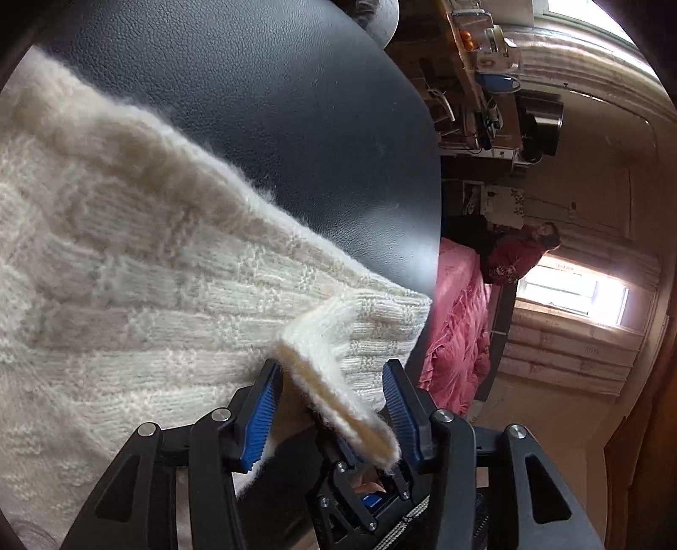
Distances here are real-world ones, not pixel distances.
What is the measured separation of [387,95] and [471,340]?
1183 millimetres

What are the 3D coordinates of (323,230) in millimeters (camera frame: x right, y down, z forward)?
(-7, -36, 153)

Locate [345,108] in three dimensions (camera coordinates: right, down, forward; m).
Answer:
(0.008, -0.126, 0.147)

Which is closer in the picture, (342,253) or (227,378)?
(227,378)

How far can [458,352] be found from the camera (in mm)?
923

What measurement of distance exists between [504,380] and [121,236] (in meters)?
3.421

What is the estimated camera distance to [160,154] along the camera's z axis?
6.7 centimetres

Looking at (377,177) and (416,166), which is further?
(416,166)

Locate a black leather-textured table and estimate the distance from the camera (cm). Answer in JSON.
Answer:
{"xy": [275, 105], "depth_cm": 10.4}

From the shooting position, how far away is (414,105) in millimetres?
240

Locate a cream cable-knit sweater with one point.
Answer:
(127, 275)

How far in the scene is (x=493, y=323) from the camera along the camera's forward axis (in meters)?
2.419

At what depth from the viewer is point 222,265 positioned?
9.9 centimetres

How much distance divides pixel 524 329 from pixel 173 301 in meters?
3.079

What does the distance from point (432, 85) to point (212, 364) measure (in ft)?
3.314

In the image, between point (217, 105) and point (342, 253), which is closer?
point (217, 105)

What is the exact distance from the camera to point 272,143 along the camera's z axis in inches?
4.30

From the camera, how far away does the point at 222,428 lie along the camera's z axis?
0.068 m

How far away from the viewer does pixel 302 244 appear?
0.431 ft
